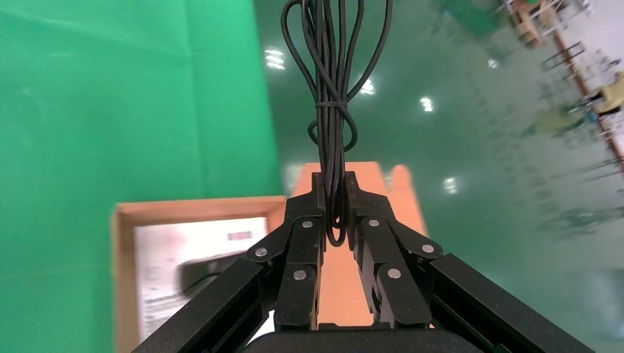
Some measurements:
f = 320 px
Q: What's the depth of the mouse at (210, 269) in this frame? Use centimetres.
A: 35.0 cm
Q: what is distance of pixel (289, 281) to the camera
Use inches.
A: 3.4 in
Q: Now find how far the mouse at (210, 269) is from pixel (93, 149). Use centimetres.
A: 17.2 cm
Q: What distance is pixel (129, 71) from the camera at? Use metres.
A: 0.377 m
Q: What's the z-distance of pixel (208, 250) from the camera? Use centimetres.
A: 35.6 cm
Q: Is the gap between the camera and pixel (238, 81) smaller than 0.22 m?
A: No
